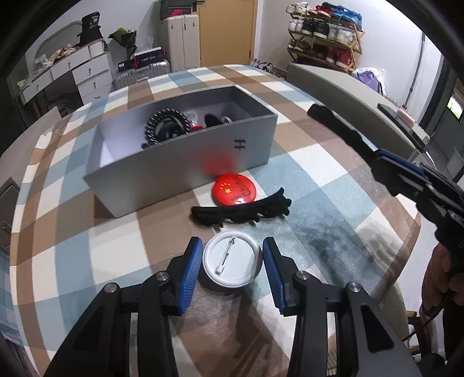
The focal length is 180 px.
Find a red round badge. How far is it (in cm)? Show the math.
Position in the image: (231, 189)
Endpoints: (212, 189), (255, 189)
Apparent size = 255 − 212 = 43 px
Physical size ≈ 4.2 cm
Depth = focal length × physical size ÷ apparent size = 180 × 4.2 ÷ 43 = 17.6 cm
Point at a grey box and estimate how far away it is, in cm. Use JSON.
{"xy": [129, 177], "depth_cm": 12.8}
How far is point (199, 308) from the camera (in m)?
0.115
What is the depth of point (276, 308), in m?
0.115
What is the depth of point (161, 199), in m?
0.166
